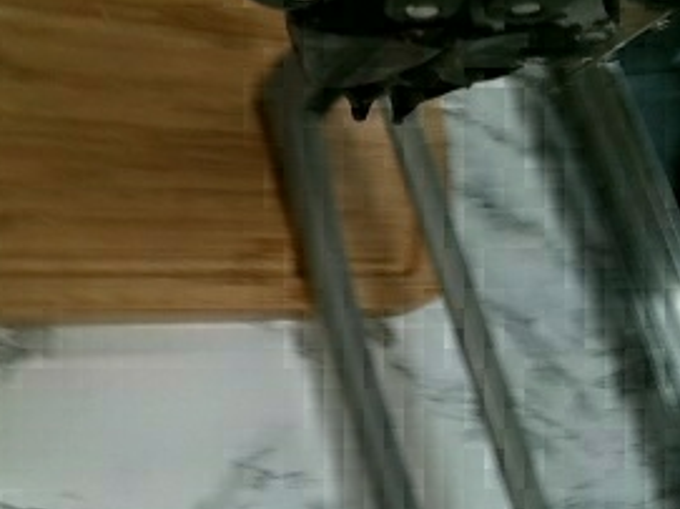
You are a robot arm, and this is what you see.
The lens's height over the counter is 11.9 inches.
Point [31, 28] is 0.6 inches above the counter.
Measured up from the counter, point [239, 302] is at 0.7 inches.
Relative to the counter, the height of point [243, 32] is 0.7 inches.
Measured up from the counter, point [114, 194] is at 0.7 inches.
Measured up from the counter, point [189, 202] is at 0.7 inches.
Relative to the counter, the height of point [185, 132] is 0.7 inches.
